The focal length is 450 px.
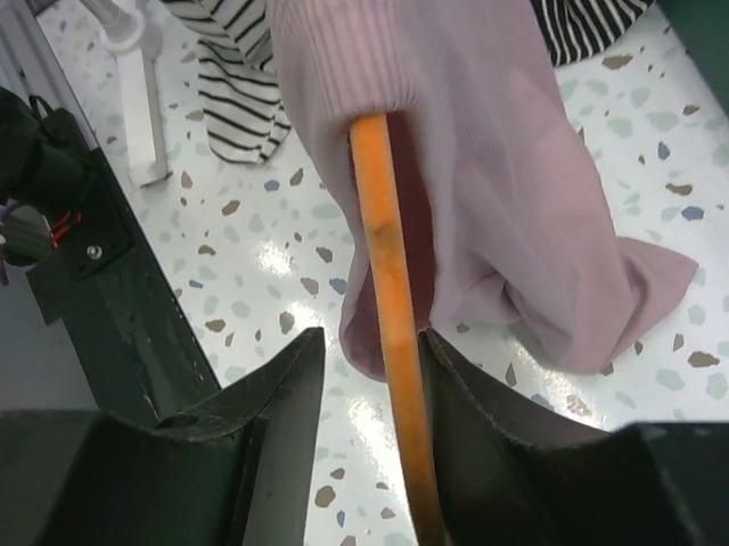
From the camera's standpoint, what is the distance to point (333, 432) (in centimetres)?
36.9

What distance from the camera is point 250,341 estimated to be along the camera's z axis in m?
0.40

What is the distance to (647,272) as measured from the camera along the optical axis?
0.33 m

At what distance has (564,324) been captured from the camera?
298mm

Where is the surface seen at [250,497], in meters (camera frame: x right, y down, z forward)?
(-0.017, 0.031, 0.063)

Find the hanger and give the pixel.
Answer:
(387,274)

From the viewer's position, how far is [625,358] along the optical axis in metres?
0.34

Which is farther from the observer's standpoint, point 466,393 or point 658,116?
point 658,116

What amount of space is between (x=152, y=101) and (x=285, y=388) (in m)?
0.48

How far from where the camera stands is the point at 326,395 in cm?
37.6

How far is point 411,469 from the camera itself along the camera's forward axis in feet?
0.34

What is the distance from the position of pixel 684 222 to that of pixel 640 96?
0.380 feet

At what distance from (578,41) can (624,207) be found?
0.16 meters

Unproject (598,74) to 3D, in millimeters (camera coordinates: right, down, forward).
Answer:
(197, -180, 388)

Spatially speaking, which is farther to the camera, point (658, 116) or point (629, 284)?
point (658, 116)

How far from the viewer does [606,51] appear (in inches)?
15.37

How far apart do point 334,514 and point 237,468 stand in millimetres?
339
